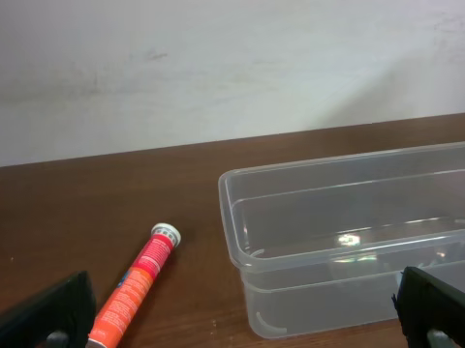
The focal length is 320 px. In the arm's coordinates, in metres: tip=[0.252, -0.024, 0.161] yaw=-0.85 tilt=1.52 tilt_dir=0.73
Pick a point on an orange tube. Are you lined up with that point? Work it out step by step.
Orange tube: at (137, 280)
Going straight down, the gripper lands: below the picture
Offset right in the picture ≈ -0.113 m
Offset up in the picture ≈ 0.142 m
Picture right, in the arm's axes = (cos(yaw), sin(yaw)) = (cos(-0.85), sin(-0.85)) = (0.660, -0.751)
Picture up, in the arm's axes = (-sin(yaw), cos(yaw)) = (0.751, 0.660)
Move = offset right * picture right + offset up * picture up = -0.113 * (0.660, -0.751) + 0.142 * (0.751, 0.660) = (0.032, 0.179) m
Goal = tip + move = (0.252, -0.024) + (0.032, 0.179) = (0.284, 0.155) m
Length of the move = sqrt(0.032^2 + 0.179^2) = 0.182 m
Lined up (within 0.02 m)? 0.182 >= 0.02, so no
